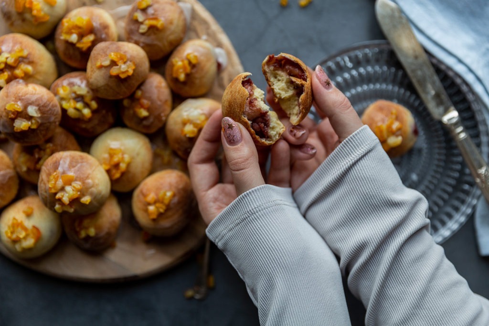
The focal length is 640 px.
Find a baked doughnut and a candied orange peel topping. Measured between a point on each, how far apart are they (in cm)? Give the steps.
Baked doughnut: pixel (73, 183), depth: about 49.6 cm
Candied orange peel topping: pixel (65, 191), depth: about 49.5 cm
Gap across the image: about 0.8 cm
Depth gap = 49.6 - 49.5 = 0.1 cm
Straight-line distance = sqrt(gap across the image^2 + depth gap^2) = sqrt(0.8^2 + 0.1^2) = 0.8 cm
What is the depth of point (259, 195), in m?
0.450
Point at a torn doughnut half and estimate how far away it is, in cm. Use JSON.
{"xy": [251, 110], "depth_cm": 44.3}
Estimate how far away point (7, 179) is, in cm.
52.8
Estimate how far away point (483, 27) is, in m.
0.557
